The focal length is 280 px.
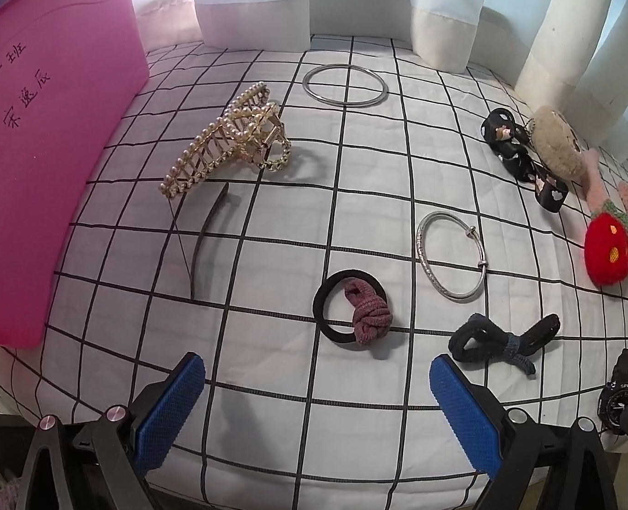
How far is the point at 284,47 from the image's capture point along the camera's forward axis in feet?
0.78

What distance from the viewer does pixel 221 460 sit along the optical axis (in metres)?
0.10

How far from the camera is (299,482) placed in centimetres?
10.1

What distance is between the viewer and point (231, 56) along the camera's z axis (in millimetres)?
240

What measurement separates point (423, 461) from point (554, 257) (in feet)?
0.54

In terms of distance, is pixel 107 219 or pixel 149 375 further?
pixel 107 219

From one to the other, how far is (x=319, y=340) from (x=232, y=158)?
0.421 ft

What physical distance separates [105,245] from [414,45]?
0.35m

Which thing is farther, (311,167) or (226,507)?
(311,167)

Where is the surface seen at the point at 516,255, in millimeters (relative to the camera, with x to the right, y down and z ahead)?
(132, -2, 149)

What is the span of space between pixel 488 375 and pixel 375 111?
199 mm

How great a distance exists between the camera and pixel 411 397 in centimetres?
11.8

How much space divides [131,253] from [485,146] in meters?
0.27

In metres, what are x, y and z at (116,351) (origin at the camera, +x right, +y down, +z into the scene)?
(-0.113, 0.052, 0.124)

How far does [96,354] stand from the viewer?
0.12m

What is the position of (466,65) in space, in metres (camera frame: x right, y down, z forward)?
(0.172, -0.223, 0.234)

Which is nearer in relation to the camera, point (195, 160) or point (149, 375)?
point (149, 375)

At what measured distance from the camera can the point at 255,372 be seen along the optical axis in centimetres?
12.3

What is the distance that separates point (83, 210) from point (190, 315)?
0.14 meters

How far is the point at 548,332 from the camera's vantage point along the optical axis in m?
0.11

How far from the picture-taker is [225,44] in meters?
0.24
